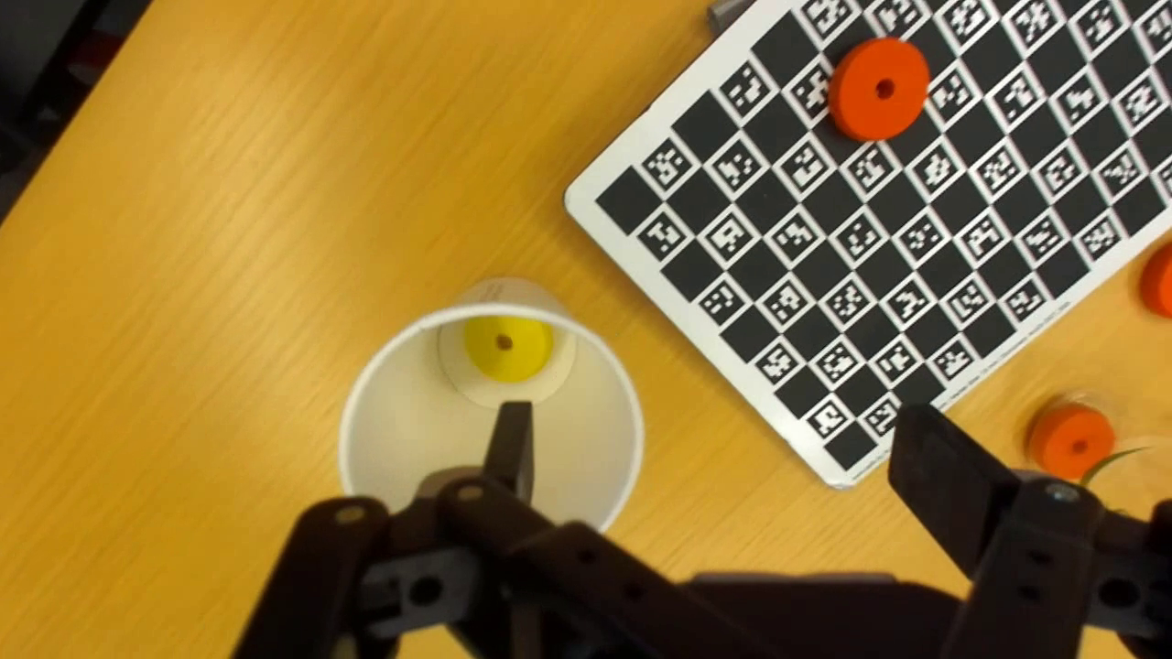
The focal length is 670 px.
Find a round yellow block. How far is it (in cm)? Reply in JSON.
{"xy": [513, 361], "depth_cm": 29.1}
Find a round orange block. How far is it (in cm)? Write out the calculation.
Location: (1062, 438)
Edges: (1039, 409), (1095, 465)
Size in pixels = √((1095 - 1039)² + (465 - 409)²) = 79 px
Actual size ≈ 3.6 cm
Distance = focal length × actual size / size in pixels = 670 × 3.6 / 79 = 30.5 cm
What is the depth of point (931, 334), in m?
0.303
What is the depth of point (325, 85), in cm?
26.3
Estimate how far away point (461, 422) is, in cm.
27.3
